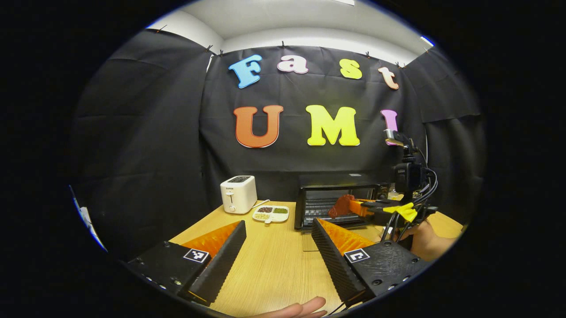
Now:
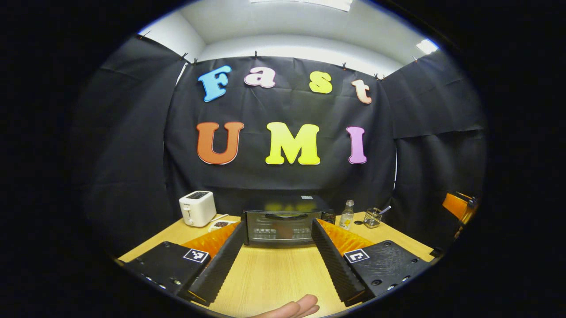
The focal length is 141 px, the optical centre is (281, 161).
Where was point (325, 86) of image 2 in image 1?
[355, 72]
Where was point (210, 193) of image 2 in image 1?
[252, 177]
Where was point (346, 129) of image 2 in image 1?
[381, 111]
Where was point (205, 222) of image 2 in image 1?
[248, 208]
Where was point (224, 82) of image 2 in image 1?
[257, 69]
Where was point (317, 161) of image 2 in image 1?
[357, 142]
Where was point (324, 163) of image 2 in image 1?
[364, 144]
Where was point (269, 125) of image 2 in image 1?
[307, 108]
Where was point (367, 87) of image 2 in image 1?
[392, 74]
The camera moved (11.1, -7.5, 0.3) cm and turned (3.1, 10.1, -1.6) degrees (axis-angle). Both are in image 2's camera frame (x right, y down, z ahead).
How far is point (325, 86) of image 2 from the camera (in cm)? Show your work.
In image 1: (355, 72)
Lens distortion: too large to triangulate
Depth by eye ≈ 92.8 cm
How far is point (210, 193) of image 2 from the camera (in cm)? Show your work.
In image 1: (252, 177)
Lens distortion: too large to triangulate
Depth by eye ≈ 70.3 cm
